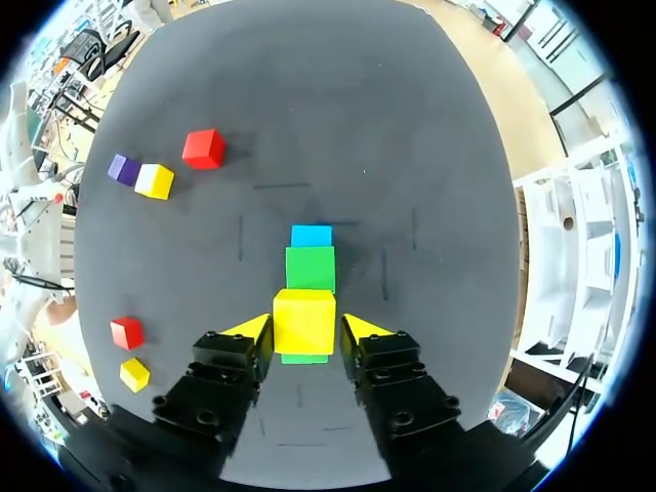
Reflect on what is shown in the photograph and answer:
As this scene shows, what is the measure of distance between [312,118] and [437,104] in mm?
166

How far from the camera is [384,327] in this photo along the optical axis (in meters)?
0.186

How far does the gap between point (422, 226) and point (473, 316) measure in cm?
12.6

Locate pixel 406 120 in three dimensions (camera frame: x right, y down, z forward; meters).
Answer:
(0.103, -0.133, 0.201)

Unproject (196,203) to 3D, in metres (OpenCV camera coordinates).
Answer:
(-0.118, -0.036, 0.192)

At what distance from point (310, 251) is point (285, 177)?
0.307 ft

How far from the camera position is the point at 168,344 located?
0.594 feet

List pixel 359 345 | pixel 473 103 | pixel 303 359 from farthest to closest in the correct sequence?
pixel 473 103 > pixel 303 359 > pixel 359 345

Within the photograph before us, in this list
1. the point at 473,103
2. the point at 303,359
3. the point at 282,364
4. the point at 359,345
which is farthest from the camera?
the point at 473,103

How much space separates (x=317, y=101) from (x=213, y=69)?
166mm

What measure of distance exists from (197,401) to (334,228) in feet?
0.550

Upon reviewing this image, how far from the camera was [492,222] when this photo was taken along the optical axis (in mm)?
194

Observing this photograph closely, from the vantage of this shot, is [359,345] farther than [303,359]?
No

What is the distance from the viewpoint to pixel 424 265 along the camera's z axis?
0.624 feet

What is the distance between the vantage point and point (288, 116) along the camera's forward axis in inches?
7.86

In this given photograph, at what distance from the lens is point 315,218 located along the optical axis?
7.58 inches

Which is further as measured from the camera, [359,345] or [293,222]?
[293,222]

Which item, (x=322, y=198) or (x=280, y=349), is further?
(x=322, y=198)

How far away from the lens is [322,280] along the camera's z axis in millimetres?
130

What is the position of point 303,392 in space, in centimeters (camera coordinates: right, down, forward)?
(-1.0, 15.5, 18.0)

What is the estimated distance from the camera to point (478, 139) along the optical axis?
0.202m

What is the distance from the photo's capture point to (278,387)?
0.591ft

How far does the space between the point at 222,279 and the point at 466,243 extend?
25.2 centimetres
